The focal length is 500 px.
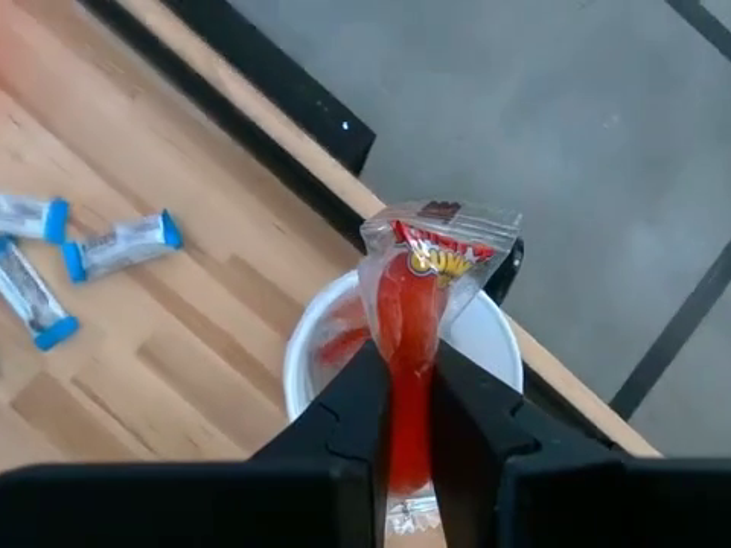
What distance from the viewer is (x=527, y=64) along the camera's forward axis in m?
1.389

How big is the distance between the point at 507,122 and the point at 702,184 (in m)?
0.609

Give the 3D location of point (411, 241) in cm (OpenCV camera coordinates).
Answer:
(0.9, -0.6, 9.6)

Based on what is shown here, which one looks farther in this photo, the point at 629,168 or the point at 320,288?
the point at 629,168

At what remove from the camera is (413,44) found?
1.354m

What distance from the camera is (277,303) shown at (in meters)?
0.409

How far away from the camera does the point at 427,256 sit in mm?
95

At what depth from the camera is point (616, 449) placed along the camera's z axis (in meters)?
0.415

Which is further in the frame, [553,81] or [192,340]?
[553,81]

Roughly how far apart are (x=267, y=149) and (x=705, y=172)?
4.896ft

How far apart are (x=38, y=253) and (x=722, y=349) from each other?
1.640 metres

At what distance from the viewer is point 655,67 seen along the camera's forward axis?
1436 millimetres

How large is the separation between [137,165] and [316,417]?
1.301ft

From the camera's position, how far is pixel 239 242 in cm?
40.9

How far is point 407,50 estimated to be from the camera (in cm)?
135.1

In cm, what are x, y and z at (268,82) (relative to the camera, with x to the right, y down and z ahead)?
(-15.4, -30.3, 78.1)

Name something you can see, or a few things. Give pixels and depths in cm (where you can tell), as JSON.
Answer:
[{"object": "red wrapped candy", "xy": [416, 312], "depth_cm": 9.3}, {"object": "white cup", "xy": [483, 358]}]

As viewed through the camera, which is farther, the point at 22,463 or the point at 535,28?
the point at 535,28
